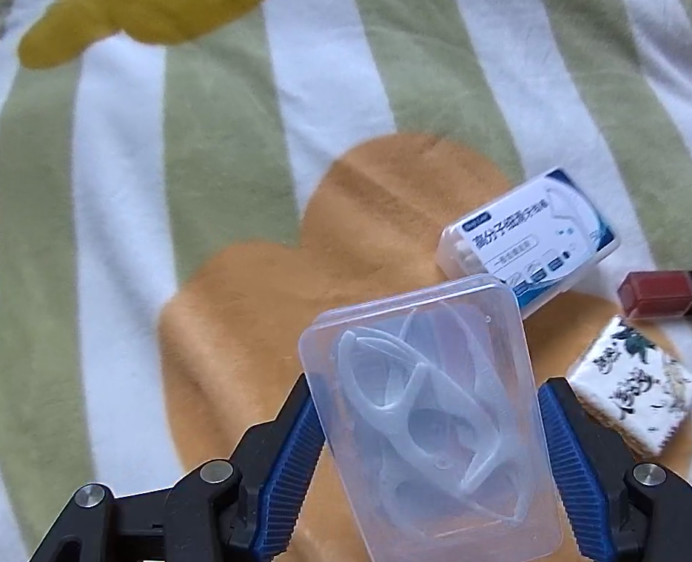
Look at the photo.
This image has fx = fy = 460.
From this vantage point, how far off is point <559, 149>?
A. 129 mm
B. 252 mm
B
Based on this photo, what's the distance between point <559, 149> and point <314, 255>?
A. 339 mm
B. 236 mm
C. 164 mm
C
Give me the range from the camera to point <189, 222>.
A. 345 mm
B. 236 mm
B
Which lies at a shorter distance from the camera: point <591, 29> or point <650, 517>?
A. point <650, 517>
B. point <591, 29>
A
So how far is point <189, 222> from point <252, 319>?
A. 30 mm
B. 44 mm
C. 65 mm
C
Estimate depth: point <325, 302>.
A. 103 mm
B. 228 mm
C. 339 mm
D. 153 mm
B
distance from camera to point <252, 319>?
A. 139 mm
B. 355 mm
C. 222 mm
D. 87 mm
C
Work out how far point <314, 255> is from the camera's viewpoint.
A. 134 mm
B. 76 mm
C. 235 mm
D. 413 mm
C
